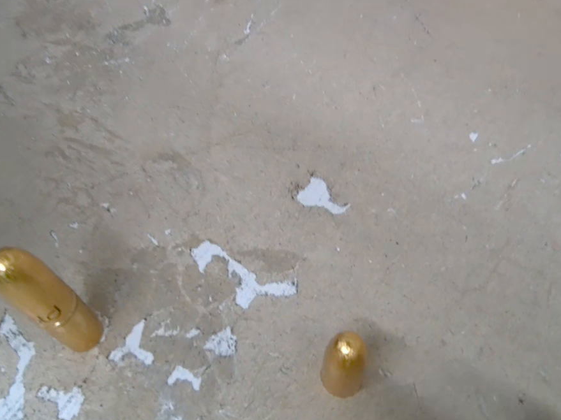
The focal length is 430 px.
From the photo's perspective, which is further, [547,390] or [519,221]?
[519,221]

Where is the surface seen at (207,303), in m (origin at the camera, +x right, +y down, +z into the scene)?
(-0.038, 0.046, 0.224)

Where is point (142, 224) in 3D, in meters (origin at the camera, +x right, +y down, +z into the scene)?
(-0.081, 0.008, 0.253)

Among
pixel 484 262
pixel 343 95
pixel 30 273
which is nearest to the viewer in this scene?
pixel 30 273

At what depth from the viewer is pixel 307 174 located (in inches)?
10.58

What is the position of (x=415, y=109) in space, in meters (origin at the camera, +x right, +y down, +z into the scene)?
(0.093, -0.064, 0.297)

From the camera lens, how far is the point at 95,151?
28.6 cm

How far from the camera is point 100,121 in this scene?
0.301 metres

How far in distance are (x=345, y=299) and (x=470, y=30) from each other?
9.59 inches

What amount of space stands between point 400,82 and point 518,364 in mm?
192

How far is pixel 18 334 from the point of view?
0.218 metres

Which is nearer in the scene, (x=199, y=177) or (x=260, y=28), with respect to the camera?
(x=199, y=177)

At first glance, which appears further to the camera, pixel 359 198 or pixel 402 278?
pixel 359 198

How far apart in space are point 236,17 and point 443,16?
17.1cm

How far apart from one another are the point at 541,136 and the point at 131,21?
0.326 metres

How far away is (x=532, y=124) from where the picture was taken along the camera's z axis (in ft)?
0.935

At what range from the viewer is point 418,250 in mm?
236

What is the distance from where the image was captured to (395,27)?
0.349 meters

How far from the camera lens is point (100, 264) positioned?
0.783ft

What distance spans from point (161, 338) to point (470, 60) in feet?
0.925

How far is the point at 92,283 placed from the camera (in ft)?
0.762

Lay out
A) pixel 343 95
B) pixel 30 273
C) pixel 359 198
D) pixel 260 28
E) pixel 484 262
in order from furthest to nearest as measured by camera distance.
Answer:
pixel 260 28, pixel 343 95, pixel 359 198, pixel 484 262, pixel 30 273
